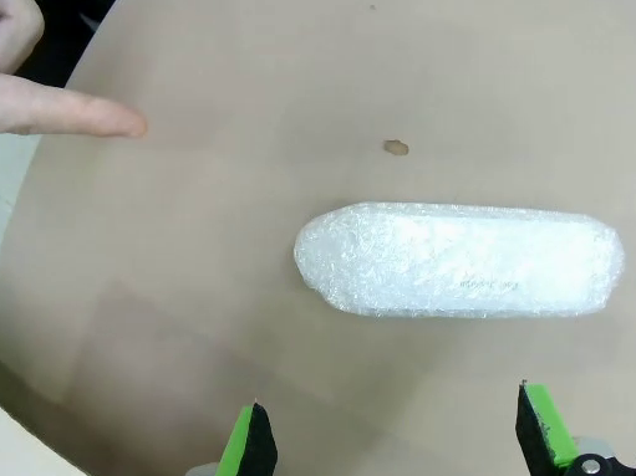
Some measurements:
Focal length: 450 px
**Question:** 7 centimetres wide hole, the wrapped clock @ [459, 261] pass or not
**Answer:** Yep.

